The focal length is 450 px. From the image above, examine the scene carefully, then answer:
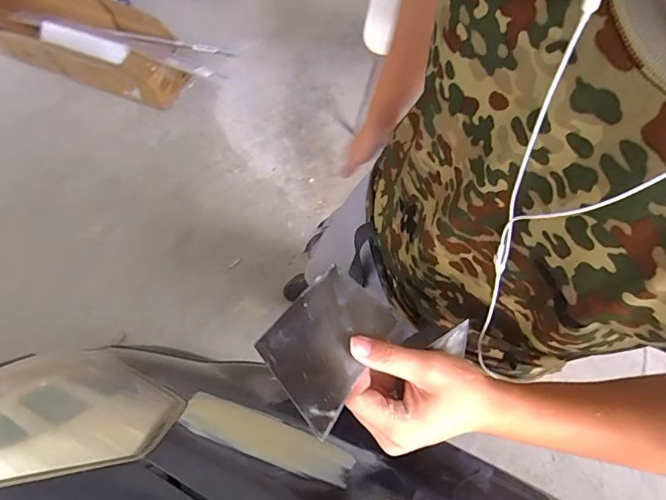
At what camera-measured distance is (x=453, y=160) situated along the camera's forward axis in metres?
0.34

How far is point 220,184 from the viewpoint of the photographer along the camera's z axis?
1.58 meters

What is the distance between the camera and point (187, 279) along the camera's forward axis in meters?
1.44

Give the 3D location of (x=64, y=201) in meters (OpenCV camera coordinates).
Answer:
(-0.965, -0.173, 1.600)

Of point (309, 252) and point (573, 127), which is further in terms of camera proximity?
point (309, 252)

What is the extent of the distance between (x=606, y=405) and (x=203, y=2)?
2.03 meters

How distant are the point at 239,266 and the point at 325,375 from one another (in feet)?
3.91

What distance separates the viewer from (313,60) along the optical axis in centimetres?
182.1

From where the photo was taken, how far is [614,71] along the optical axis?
0.20 m

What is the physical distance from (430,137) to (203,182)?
4.409 feet

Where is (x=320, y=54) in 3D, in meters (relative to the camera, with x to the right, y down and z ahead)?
(-0.053, -0.806, 1.839)

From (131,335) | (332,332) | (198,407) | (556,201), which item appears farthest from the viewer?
(131,335)

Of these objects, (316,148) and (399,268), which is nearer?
(399,268)

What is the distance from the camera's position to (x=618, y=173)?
22.4cm

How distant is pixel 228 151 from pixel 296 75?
0.44 m

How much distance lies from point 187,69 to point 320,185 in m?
0.62

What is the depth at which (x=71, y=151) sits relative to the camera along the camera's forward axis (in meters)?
1.61

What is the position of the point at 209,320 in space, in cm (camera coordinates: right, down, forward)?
(-38.3, 21.8, 138.5)

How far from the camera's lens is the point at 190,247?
147.2 cm

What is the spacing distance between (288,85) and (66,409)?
1548 mm

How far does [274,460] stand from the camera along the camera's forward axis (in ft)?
1.36

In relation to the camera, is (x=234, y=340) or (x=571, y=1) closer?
(x=571, y=1)

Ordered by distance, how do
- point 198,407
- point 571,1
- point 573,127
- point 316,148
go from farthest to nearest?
1. point 316,148
2. point 198,407
3. point 573,127
4. point 571,1
